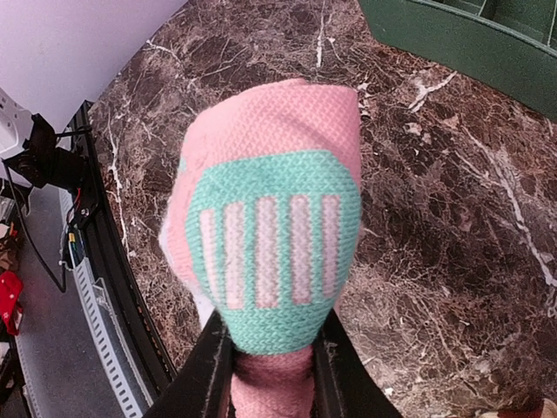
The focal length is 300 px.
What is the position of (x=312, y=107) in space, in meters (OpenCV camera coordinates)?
(0.010, -0.024, 0.068)

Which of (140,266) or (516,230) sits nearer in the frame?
(516,230)

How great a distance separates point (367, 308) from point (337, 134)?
0.604 feet

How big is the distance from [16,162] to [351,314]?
17.94 inches

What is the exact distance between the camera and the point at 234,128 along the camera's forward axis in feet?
0.227

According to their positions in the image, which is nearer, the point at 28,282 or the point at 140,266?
the point at 140,266

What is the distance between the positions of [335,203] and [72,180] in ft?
1.578

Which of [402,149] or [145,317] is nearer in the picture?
[402,149]

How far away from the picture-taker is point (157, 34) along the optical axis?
0.472 m

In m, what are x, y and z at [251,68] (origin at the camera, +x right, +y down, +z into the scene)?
(-0.022, -0.170, 0.331)

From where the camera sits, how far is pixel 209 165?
0.070 metres

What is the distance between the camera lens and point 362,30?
0.909 feet

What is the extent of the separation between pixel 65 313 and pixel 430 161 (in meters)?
0.536

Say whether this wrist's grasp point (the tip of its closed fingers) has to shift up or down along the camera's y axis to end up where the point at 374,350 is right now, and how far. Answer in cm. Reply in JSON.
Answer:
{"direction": "down", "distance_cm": 7.8}

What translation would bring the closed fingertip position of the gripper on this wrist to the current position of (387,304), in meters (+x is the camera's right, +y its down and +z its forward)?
(0.089, 0.042, 0.128)

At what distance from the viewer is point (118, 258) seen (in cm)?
35.5

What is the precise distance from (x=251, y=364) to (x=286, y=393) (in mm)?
13

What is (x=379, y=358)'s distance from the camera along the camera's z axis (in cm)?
20.0

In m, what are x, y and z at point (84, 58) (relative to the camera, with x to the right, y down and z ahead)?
(-0.376, -0.307, 0.474)

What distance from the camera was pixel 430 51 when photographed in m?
0.220

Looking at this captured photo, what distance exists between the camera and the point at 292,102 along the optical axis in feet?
0.223

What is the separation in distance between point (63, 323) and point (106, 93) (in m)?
0.428

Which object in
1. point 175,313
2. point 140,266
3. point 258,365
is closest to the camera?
point 258,365

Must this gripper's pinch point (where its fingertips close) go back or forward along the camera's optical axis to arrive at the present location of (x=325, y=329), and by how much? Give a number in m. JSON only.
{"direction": "back", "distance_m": 0.018}

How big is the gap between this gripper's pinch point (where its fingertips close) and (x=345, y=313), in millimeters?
161

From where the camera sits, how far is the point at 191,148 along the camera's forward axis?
77mm

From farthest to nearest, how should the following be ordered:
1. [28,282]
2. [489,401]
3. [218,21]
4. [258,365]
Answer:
1. [28,282]
2. [218,21]
3. [489,401]
4. [258,365]
